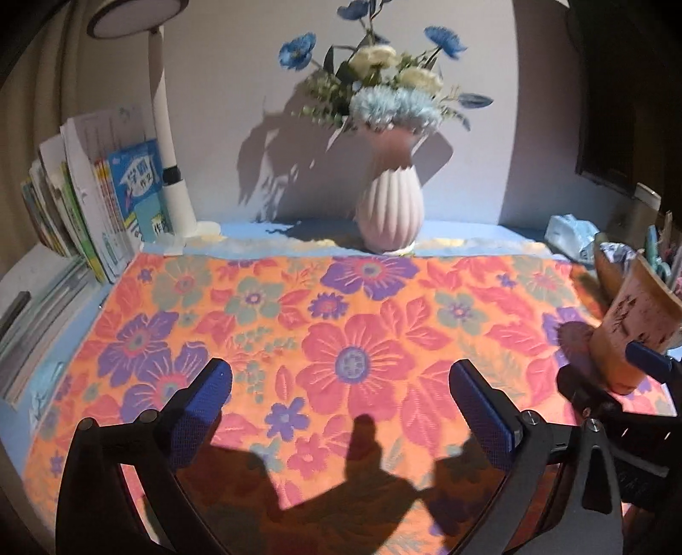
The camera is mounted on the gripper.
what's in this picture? A desk covered with a bright floral cloth, with a vase of flowers, a lamp, books and a pen holder around it, and dark gripper jaws in the foreground.
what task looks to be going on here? No clear task is visible; the grippers are just held open over the cloth with nothing in them.
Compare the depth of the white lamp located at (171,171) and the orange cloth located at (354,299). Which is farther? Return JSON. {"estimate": "white lamp"}
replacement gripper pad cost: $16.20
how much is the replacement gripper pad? $16.20
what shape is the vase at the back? It has a rounded, ribbed body that narrows to a neck at the top.
